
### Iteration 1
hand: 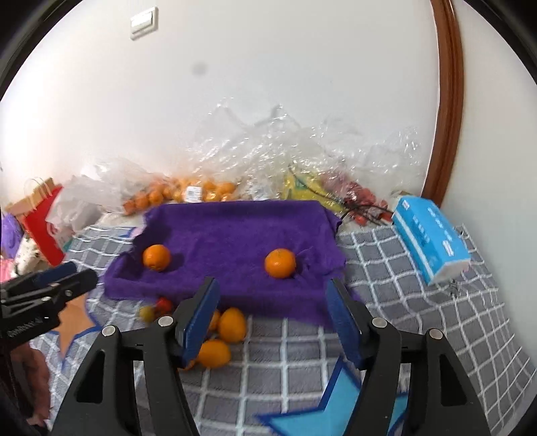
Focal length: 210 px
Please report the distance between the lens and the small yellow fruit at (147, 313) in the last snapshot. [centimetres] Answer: Around 21.9 cm.

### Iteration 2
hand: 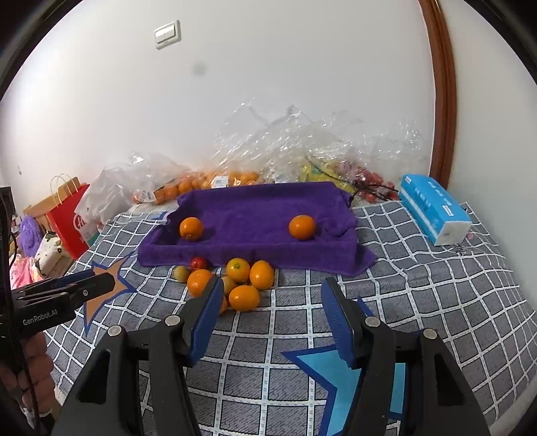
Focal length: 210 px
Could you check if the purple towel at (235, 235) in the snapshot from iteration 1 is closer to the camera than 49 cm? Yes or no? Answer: yes
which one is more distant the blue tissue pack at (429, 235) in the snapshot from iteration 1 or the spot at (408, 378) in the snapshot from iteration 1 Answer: I'd go with the blue tissue pack at (429, 235) in the snapshot from iteration 1.
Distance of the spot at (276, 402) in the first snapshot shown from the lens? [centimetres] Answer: It's roughly 15.3 cm from the lens.
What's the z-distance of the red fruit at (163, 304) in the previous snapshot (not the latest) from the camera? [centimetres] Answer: 22.9 cm or so.
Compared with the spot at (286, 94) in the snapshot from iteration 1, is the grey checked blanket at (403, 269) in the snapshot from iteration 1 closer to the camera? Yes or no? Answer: yes
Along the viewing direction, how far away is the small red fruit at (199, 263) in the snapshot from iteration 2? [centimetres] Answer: The depth is 28.3 cm.
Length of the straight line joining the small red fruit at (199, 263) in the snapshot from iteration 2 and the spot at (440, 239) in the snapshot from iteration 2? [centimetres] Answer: About 38.8 cm, straight-line.
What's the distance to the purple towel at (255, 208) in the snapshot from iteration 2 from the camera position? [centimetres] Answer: Approximately 42.8 cm.
